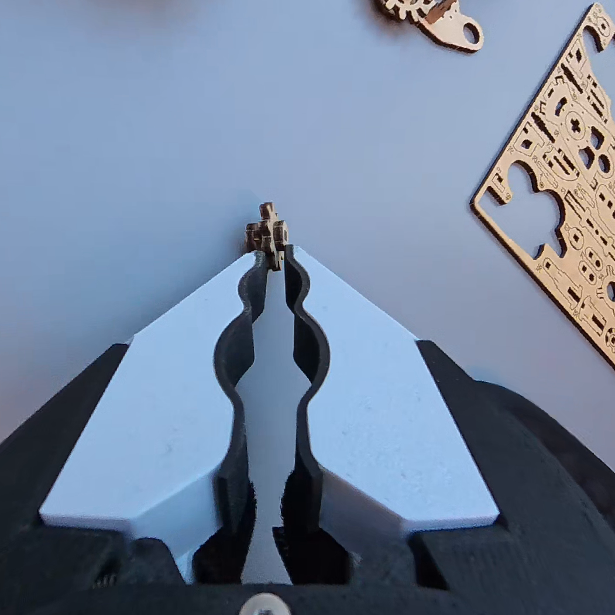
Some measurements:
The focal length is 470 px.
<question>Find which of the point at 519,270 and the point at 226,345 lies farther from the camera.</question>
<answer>the point at 519,270</answer>
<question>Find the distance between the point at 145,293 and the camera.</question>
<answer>14.5 cm</answer>
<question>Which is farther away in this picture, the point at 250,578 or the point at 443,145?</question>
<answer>the point at 443,145</answer>
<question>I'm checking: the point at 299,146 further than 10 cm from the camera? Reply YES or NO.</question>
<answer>YES</answer>
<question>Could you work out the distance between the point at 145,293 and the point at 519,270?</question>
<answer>16.9 cm</answer>
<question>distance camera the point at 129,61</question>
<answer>14.8 cm</answer>
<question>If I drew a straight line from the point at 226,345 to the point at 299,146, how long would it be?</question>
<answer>10.6 cm</answer>
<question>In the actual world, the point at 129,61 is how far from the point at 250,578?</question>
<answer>17.2 cm</answer>
